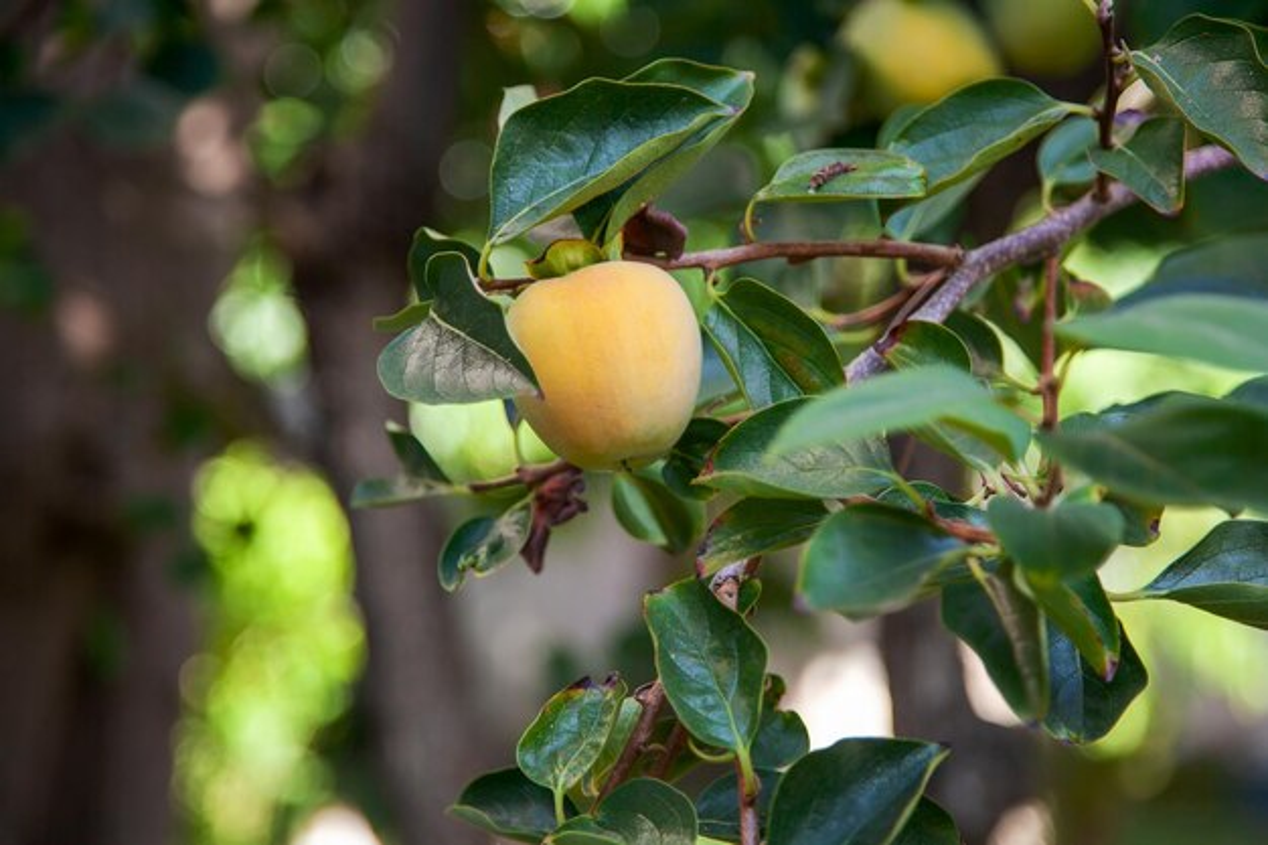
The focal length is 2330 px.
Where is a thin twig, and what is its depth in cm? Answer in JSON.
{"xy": [1025, 252], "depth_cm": 84.5}
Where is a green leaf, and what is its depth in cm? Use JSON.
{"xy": [904, 412], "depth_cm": 57.0}
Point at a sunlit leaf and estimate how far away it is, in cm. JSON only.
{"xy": [707, 663], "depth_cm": 71.9}
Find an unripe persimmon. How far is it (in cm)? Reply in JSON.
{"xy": [608, 363], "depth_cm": 75.9}
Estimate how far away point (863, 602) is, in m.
0.623
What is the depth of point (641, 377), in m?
0.760
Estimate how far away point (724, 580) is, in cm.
73.8
